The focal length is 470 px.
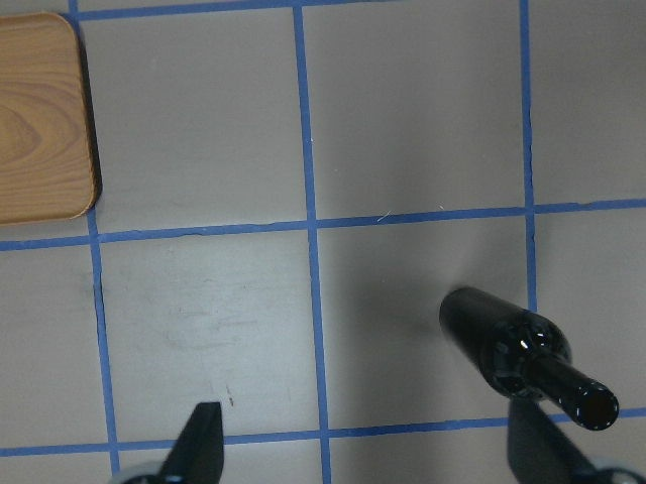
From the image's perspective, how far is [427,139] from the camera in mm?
509

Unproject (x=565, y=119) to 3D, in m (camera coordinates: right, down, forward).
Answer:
(0.259, -0.132, 0.507)

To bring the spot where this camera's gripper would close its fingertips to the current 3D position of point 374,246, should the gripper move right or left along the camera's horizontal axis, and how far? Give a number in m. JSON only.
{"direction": "right", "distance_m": 0.041}

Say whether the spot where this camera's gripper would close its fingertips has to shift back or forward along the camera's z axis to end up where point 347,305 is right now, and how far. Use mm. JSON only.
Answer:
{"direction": "forward", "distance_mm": 360}

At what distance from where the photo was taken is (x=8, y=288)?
518mm

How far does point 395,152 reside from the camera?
51.0 cm

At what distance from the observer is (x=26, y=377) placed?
0.525 meters

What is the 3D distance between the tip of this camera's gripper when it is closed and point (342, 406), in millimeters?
389

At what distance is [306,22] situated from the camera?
0.500 meters

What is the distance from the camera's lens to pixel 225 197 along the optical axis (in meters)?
0.512

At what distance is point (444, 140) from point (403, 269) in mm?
148

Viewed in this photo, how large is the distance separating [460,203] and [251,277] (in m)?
0.245

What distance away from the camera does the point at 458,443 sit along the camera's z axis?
53.1 cm

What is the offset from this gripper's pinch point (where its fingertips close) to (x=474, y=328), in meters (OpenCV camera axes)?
(0.116, 0.017, 0.246)

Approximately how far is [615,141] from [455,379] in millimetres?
316

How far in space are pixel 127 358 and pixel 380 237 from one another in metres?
0.313

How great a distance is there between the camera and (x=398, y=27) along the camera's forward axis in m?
0.500

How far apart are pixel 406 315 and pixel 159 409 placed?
0.977ft

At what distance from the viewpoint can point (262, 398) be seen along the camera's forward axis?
1.728 feet

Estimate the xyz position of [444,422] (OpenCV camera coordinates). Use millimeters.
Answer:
(133, 207, 530)

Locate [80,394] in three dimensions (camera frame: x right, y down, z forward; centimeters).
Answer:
(-27.9, 17.4, 52.6)

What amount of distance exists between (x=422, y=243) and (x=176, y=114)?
30.3 cm
